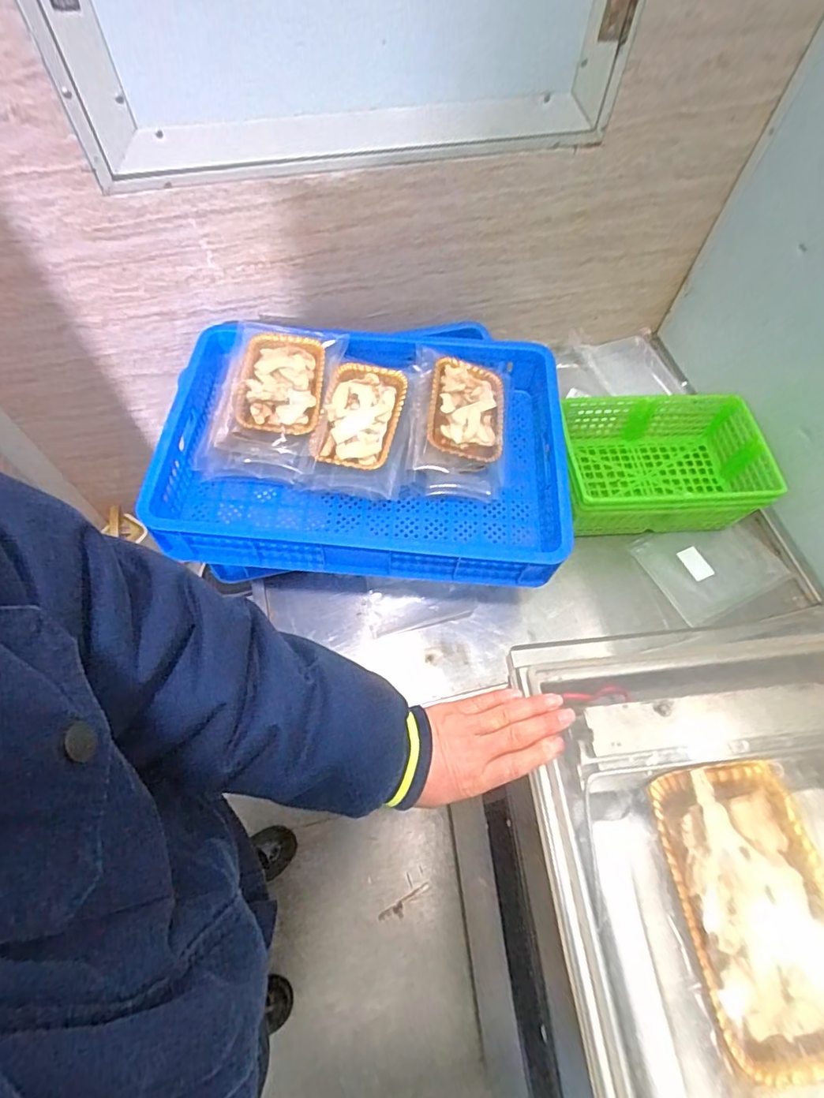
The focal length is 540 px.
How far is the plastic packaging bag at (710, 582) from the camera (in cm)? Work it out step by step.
Endpoints: (638, 537), (709, 625)
Actual size ~ 19.8 cm
Apparent size = sqrt((709 - 638)**2 + (625 - 537)**2) = 113 px
Distance = focal length * actual size / apparent size = 540 * 19.8 / 113 = 94.6 cm
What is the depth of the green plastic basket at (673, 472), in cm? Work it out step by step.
Endpoints: (568, 474), (777, 464)
Actual size ~ 36.9 cm
Apparent size = sqrt((777 - 568)**2 + (474 - 464)**2) = 209 px
Distance = focal length * actual size / apparent size = 540 * 36.9 / 209 = 95.3 cm
